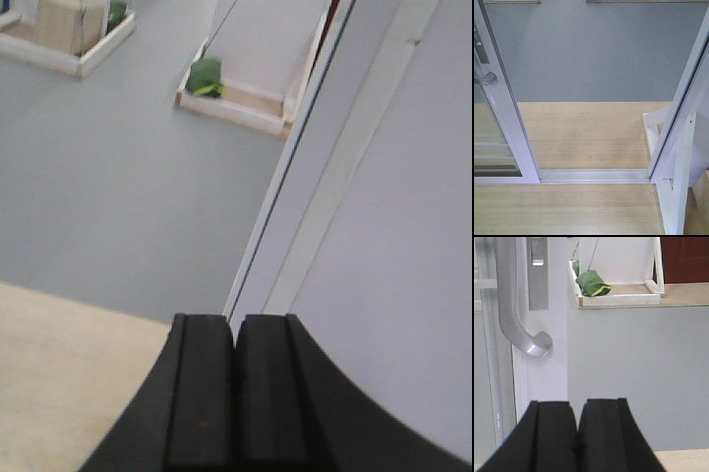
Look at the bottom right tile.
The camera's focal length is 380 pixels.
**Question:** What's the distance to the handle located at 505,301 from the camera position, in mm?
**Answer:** It's 443 mm away.

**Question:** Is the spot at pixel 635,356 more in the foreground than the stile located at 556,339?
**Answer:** no

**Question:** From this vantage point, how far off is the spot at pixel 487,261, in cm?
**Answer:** Around 46.0 cm.

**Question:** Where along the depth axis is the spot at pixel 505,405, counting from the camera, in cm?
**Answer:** Somewhere near 56.8 cm.

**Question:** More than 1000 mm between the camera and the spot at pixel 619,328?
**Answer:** yes

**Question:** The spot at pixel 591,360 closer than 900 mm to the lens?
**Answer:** no

